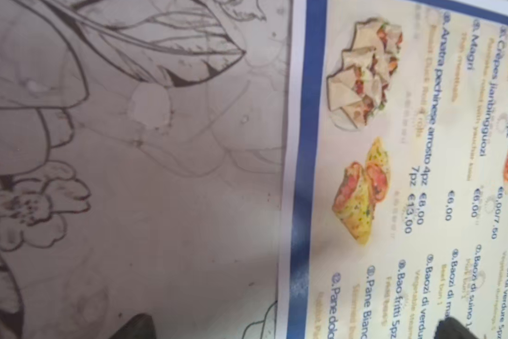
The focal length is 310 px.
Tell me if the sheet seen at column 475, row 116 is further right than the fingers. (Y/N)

Y

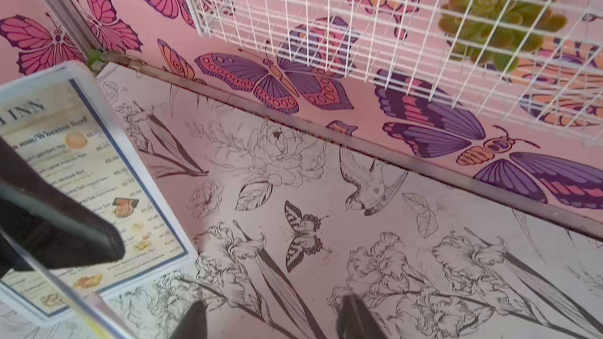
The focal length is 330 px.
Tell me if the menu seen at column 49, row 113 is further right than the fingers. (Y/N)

N

